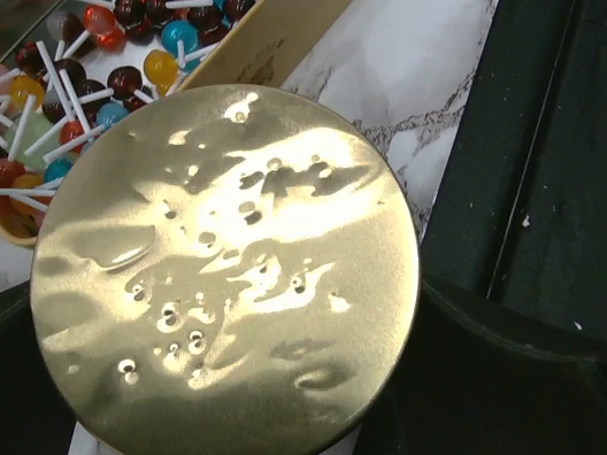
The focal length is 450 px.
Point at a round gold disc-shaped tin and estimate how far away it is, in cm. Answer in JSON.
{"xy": [225, 267], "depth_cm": 8.5}
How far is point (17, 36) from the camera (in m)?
0.20
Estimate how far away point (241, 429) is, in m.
0.07
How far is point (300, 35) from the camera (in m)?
0.18
